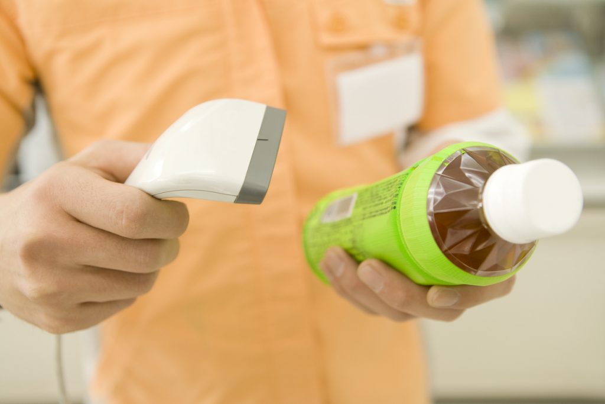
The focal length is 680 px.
In the real world, how wide is the white bottle cap? (Unit: m) Leave out the unit.

0.043

Which is closest to the camera between the white name tag and the white bottle cap?

white bottle cap

How wide is the green plastic bottle from the gripper's point of view? (Unit: m) Leave out the unit.

0.064

